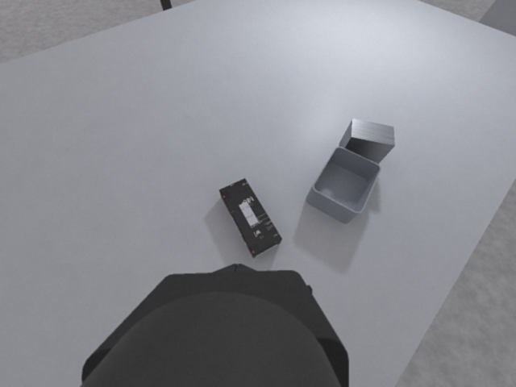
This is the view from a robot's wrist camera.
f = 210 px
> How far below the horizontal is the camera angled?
62 degrees
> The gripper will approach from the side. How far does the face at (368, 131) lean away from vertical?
90 degrees
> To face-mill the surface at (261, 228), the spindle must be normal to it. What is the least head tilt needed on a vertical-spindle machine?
0 degrees
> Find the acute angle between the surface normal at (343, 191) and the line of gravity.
0 degrees
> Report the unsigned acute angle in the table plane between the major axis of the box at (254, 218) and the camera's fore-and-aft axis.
31 degrees
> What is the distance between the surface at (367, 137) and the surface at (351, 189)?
99 mm
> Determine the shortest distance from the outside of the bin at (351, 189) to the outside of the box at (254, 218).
85 mm
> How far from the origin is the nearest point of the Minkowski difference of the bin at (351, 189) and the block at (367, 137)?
12 mm
